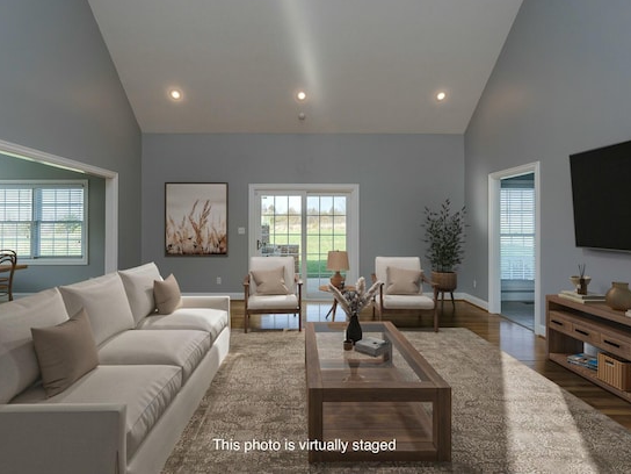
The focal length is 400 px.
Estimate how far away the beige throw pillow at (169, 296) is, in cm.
371.1
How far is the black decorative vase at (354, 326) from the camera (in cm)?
315.3
